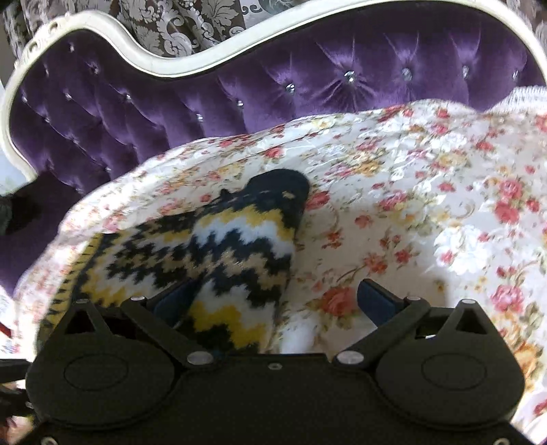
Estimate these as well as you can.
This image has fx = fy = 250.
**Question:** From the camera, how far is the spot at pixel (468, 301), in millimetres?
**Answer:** 74 millimetres.

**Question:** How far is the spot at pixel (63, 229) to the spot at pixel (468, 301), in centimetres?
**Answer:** About 64.7 centimetres apart.

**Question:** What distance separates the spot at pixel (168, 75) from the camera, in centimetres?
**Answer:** About 41.4 centimetres from the camera.

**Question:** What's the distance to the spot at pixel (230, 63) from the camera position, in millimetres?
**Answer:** 366 millimetres from the camera.

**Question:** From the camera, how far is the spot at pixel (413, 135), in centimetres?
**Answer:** Around 23.5 centimetres.

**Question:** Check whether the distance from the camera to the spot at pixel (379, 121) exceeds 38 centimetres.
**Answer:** No

